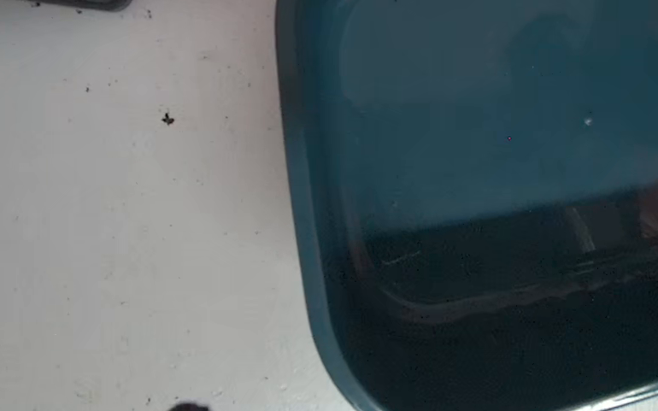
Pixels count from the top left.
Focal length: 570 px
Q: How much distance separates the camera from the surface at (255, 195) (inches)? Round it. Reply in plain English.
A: Maybe 9 inches.
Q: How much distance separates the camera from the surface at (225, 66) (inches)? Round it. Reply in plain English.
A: Maybe 9 inches.
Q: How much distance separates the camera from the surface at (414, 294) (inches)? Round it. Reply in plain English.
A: Maybe 9 inches.
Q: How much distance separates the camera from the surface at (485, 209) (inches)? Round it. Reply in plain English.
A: Maybe 9 inches.
